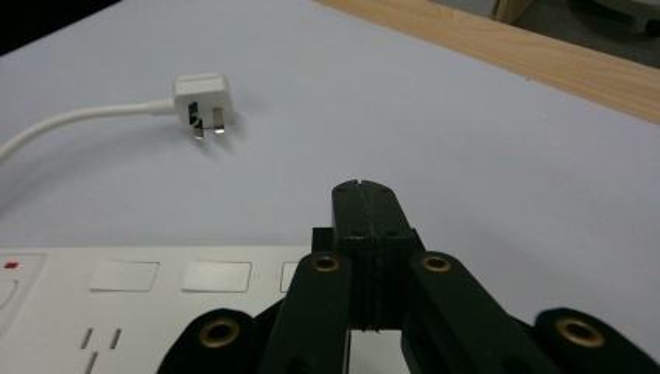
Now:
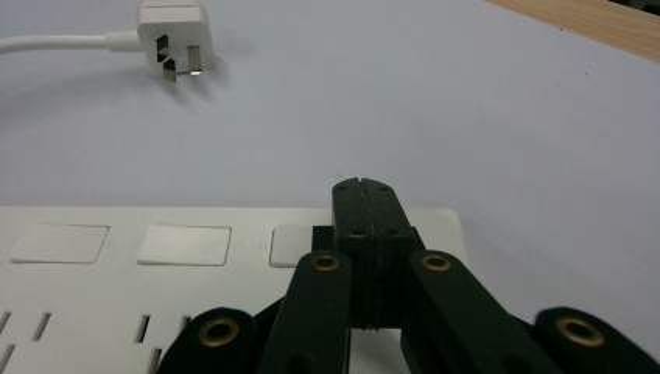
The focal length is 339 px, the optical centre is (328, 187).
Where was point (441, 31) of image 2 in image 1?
[425, 83]
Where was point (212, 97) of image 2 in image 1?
[233, 148]
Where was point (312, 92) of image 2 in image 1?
[315, 142]
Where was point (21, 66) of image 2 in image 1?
[79, 126]
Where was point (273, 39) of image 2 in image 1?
[282, 95]
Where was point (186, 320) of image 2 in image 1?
hidden
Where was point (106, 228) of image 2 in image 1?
[157, 263]
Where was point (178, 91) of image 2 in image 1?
[205, 144]
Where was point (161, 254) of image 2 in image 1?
[199, 284]
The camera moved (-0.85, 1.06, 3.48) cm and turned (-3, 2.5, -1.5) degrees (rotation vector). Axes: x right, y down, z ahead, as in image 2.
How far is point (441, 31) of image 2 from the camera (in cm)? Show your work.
Same point in image 1: (425, 83)
Lens distortion: small
Corrected for the turn = (425, 83) rotated by (3, -2.5, 1.5) degrees = (414, 67)
Disparity in y = 67 - 31 = 36 px
Pixels from centre = 67 - 187 = -120 px
Depth = (focal length · move down - pixels from centre · move ahead) / disparity = (339 · 1.06 - (-120) · 3.48) / 36 = (359.34 - (-417.6)) / 36 = 776.94 / 36 = 21.6 cm
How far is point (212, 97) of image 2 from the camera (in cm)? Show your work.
Same point in image 1: (233, 148)
Lens distortion: small
Corrected for the turn = (233, 148) rotated by (3, -2.5, 1.5) degrees = (217, 127)
Disparity in y = 127 - 97 = 30 px
Pixels from centre = 127 - 187 = -60 px
Depth = (focal length · move down - pixels from centre · move ahead) / disparity = (339 · 1.06 - (-60) · 3.48) / 30 = (359.34 - (-208.8)) / 30 = 568.14 / 30 = 18.9 cm
